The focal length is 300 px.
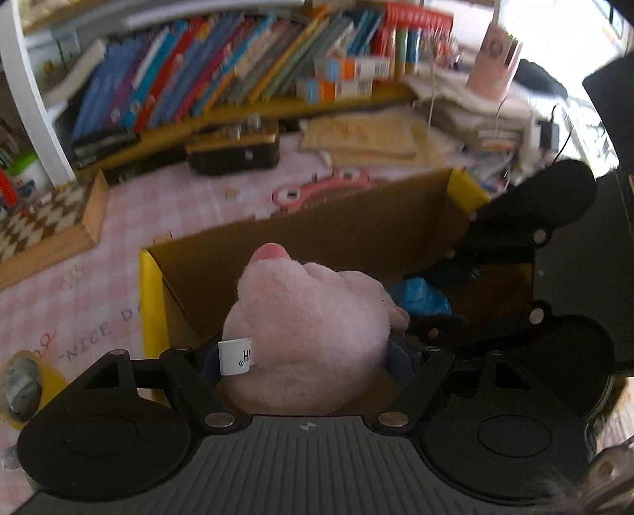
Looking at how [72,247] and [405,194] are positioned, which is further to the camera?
[72,247]

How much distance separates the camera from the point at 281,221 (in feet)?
0.604

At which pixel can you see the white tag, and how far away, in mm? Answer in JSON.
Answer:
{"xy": [235, 356], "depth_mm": 101}

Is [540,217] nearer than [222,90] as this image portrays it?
Yes

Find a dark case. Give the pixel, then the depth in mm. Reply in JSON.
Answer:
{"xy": [234, 152], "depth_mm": 375}

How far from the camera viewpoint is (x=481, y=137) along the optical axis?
1.366ft

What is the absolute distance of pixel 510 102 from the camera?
41.2 centimetres

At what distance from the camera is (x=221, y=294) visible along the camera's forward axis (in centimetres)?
21.3

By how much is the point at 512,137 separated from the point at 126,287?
25.88 inches

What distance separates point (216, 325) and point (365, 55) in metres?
0.567

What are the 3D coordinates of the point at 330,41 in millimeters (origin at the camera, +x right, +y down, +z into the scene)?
(47, -427, 450)

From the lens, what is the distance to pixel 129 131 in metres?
0.417

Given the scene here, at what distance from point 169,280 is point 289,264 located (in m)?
0.107

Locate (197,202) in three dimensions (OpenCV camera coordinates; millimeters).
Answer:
(-144, -81, 369)

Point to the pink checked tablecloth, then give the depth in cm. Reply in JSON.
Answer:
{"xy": [178, 197], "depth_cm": 37.8}

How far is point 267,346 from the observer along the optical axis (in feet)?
0.343

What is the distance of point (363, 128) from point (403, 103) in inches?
6.10

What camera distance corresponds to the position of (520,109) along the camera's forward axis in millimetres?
399

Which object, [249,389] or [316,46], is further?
[316,46]

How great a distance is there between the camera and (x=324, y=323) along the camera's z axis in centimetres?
10.9

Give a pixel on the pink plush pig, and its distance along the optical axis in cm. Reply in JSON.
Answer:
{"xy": [309, 337], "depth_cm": 10.5}
